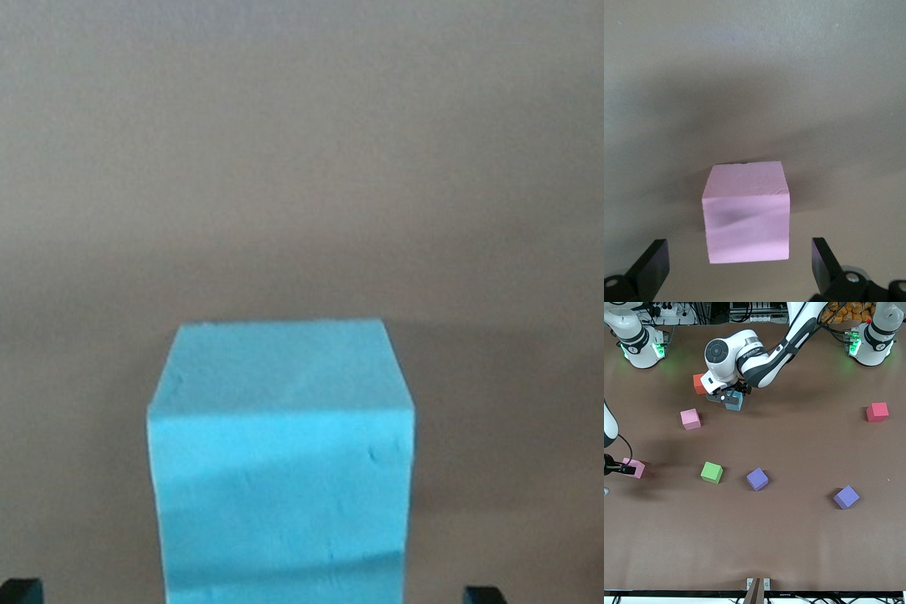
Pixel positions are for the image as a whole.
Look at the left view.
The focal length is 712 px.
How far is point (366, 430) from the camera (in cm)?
14.9
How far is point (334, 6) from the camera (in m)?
0.177
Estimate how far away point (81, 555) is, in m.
0.238
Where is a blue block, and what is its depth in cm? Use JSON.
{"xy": [281, 476], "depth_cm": 15.2}
